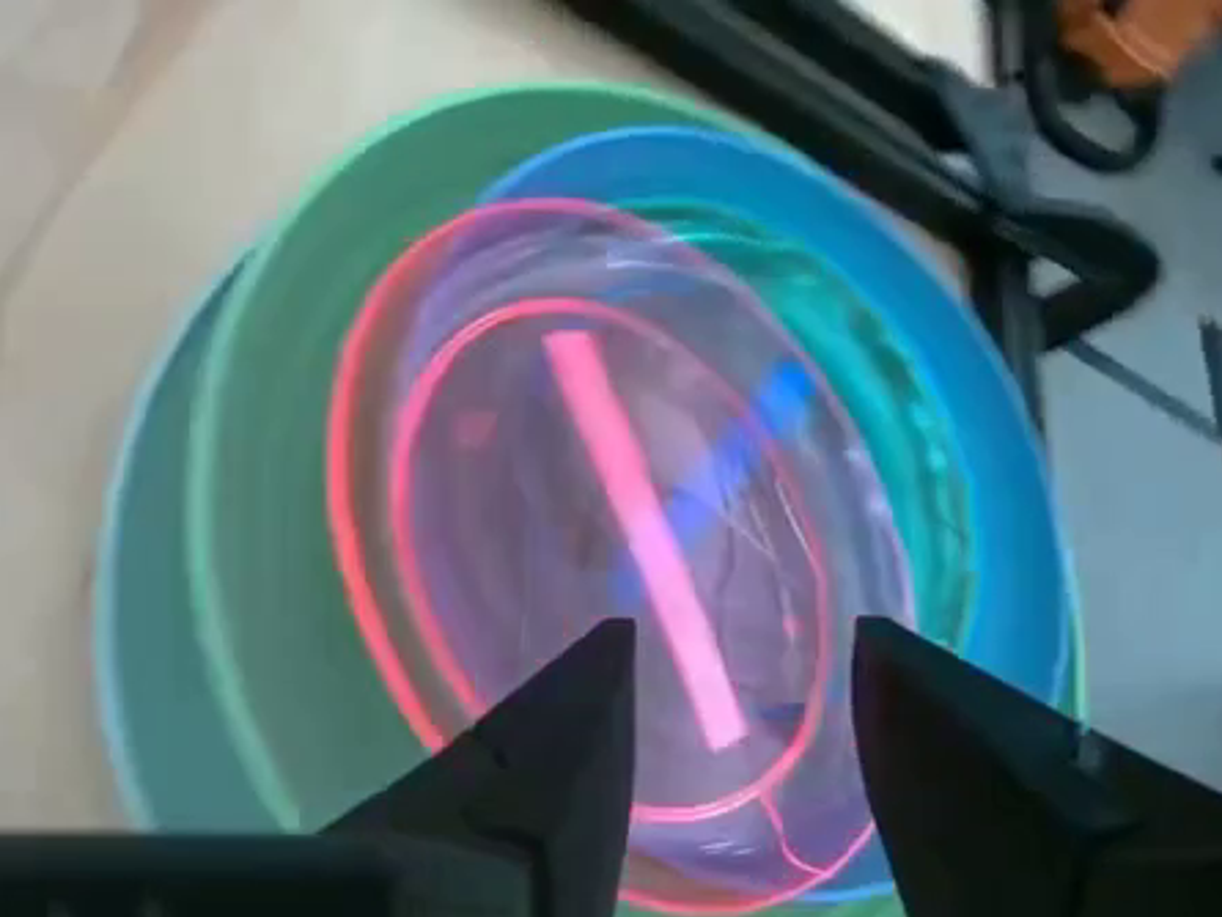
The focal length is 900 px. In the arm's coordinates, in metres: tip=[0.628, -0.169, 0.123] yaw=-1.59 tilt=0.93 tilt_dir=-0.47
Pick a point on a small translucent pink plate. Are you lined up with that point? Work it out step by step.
Small translucent pink plate: at (514, 413)
Where the gripper would land if lowered vertically: (440, 774)
Offset right in the image ~ -0.008 m, after correcting for the viewing angle (in raw pixels, the point is right of the landing spot)
Offset up in the image ~ 0.064 m
Image right, in the arm's axes = (cos(yaw), sin(yaw)) = (cos(-1.59), sin(-1.59)) = (-0.019, -1.000)
Image up, in the arm's axes = (-sin(yaw), cos(yaw)) = (1.000, -0.019)
Move = offset right * image right + offset up * image up = -0.008 * (-0.019, -1.000) + 0.064 * (1.000, -0.019) = (0.064, 0.007) m
New position = tip + move = (0.628, -0.169) + (0.064, 0.007) = (0.692, -0.162) m
Length of the move = sqrt(0.064**2 + 0.007**2) = 0.064 m
Lined up (within 0.02 m)? 0.064 >= 0.02, so no
